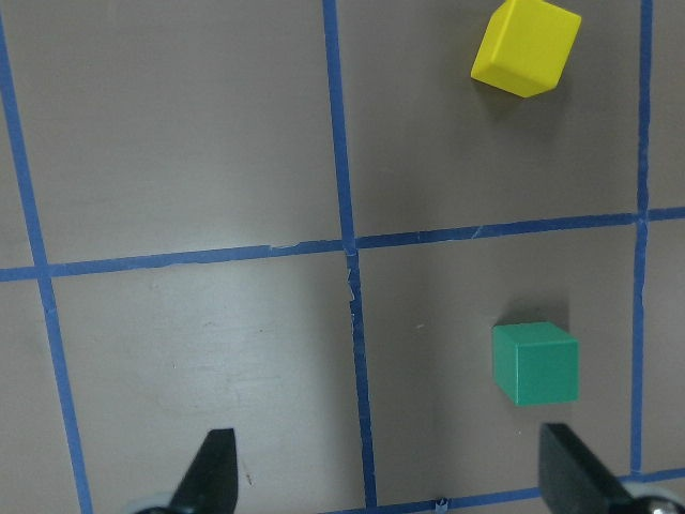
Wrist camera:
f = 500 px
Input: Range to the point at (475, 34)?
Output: 37.4 cm or so.
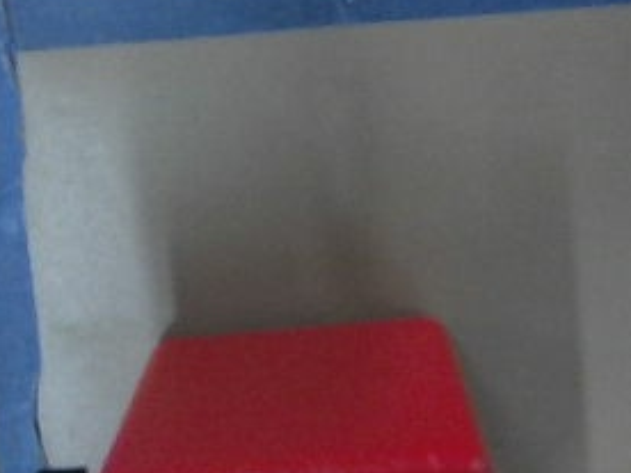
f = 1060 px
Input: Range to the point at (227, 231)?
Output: 17.3 cm or so.
